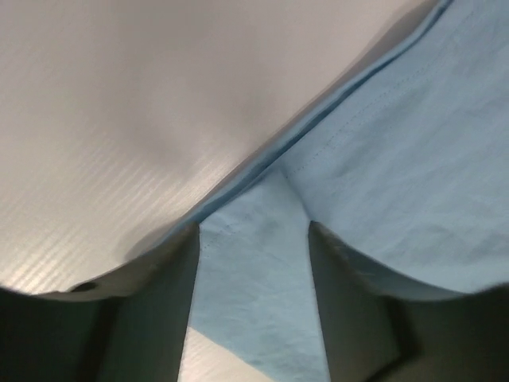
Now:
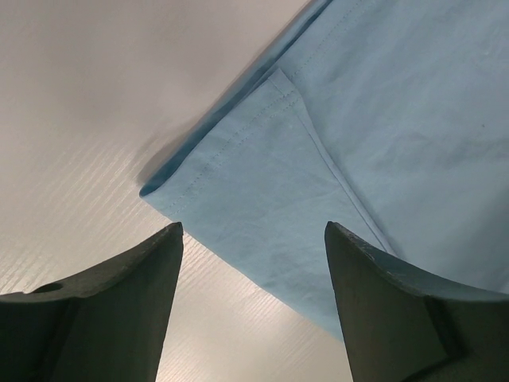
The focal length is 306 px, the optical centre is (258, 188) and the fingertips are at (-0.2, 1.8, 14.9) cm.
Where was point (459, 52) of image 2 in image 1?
[495, 146]
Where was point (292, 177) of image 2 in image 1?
[285, 269]
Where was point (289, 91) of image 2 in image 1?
[286, 192]
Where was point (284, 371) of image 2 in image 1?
out of view
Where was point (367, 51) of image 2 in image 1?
[383, 146]
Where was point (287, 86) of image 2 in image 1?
[283, 188]
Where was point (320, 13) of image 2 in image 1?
[333, 110]
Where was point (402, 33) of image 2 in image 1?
[427, 128]
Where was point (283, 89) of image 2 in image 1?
[279, 190]
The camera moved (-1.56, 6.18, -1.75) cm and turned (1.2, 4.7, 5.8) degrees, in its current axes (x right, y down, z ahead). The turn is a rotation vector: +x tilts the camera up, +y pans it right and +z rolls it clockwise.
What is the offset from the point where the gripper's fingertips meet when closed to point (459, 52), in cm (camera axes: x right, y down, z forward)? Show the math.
Same point in image 1: (495, 146)
Lens distortion: small
With the camera's turn undone = (495, 146) rotated by (-1.2, -4.7, -5.8) degrees = (452, 134)
Disparity in y = 134 − 52 = 82 px
Pixels from centre = 134 − 188 = -54 px
Depth = (focal length × move down − pixels from centre × move ahead) ÷ disparity = (306 × 6.18 − (-54) × (-1.75)) ÷ 82 = (1891.08 − 94.5) ÷ 82 = 1796.58 ÷ 82 = 21.9 cm
Right of the camera = (x − centre x) × depth ÷ focal length = (459 − 258) × 21.9 ÷ 306 = 14.4 cm
Down from the camera = (y − centre y) × depth ÷ focal length = (52 − 188) × 21.9 ÷ 306 = -9.7 cm
From the fingertips = (right, down, depth) − fingertips = (14.4, -9.7, 21.9) − (-0.2, 1.8, 14.9) = (14.6, -11.5, 7.0) cm
Between the fingers? no
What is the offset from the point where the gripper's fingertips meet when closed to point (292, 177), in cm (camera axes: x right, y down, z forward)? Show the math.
Same point in image 1: (285, 269)
Lens distortion: small
With the camera's turn undone = (285, 269) rotated by (-1.2, -4.7, -5.8) degrees = (268, 274)
Disparity in y = 274 − 177 = 97 px
Pixels from centre = 274 − 188 = 86 px
Depth = (focal length × move down − pixels from centre × move ahead) ÷ disparity = (306 × 6.18 − 86 × (-1.75)) ÷ 97 = (1891.08 − (-150.5)) ÷ 97 = 2041.58 ÷ 97 = 21.0 cm
Right of the camera = (x − centre x) × depth ÷ focal length = (292 − 258) × 21.0 ÷ 306 = 2.3 cm
Down from the camera = (y − centre y) × depth ÷ focal length = (177 − 188) × 21.0 ÷ 306 = -0.8 cm
From the fingertips = (right, down, depth) − fingertips = (2.3, -0.8, 21.0) − (-0.2, 1.8, 14.9) = (2.5, -2.6, 6.1) cm
Between the fingers? no
